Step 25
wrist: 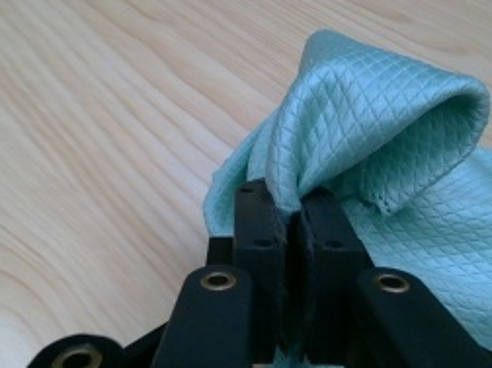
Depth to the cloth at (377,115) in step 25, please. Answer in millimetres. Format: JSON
{"estimate_mm": 90}
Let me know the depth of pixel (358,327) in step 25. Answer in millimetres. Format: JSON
{"estimate_mm": 70}
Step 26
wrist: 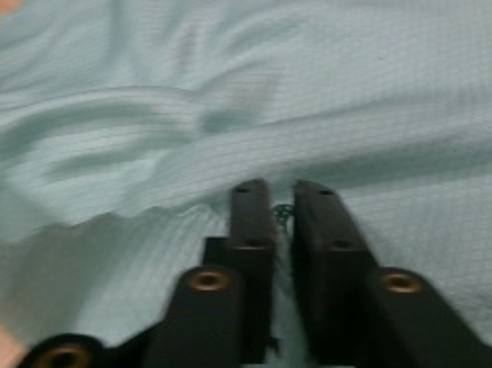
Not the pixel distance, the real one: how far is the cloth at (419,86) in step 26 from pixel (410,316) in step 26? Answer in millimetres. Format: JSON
{"estimate_mm": 96}
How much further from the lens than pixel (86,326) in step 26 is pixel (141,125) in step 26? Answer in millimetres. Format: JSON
{"estimate_mm": 50}
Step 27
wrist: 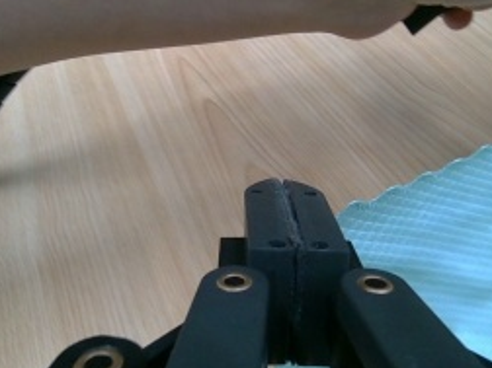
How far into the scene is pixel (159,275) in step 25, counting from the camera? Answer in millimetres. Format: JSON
{"estimate_mm": 137}
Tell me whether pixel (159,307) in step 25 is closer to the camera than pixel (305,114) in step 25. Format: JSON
{"estimate": false}
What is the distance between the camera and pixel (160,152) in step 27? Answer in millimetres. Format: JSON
{"estimate_mm": 224}
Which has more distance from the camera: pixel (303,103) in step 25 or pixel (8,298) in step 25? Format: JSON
{"estimate": "pixel (8,298) in step 25"}
